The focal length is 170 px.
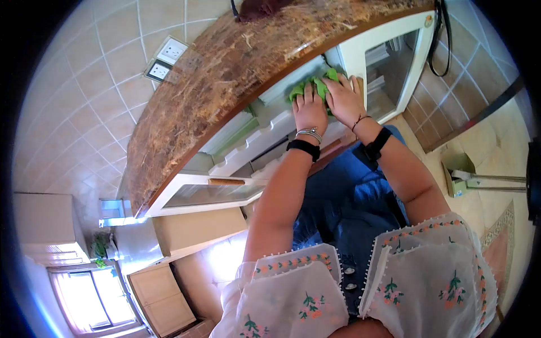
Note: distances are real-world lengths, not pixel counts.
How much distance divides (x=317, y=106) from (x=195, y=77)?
316 mm

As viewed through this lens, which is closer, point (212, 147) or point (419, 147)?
point (212, 147)

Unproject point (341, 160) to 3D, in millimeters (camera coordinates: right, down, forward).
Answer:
(278, -92, 703)

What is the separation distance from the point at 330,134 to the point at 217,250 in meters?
1.471

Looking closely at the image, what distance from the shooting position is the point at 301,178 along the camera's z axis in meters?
0.340

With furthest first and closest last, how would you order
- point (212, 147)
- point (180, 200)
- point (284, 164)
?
point (180, 200), point (212, 147), point (284, 164)

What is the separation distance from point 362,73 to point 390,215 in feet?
1.300

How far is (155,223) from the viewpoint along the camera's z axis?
2.161ft

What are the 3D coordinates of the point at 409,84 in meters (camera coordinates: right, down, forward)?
(0.567, -0.412, 0.485)

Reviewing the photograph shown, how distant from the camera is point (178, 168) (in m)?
0.408

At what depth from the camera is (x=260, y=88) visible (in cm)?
28.8

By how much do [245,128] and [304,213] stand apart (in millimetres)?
358

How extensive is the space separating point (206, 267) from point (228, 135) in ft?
5.274

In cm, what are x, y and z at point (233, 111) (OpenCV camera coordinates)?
(-8.5, -13.8, 31.6)

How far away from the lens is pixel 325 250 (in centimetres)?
28.0

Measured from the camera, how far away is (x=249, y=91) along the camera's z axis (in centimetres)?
28.3

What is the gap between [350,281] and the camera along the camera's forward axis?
21.6 cm

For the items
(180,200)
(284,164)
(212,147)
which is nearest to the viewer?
(284,164)

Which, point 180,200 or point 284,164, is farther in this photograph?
point 180,200

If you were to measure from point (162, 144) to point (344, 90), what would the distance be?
0.488 m

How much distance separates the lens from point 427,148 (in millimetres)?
727

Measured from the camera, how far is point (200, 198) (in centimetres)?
90.3
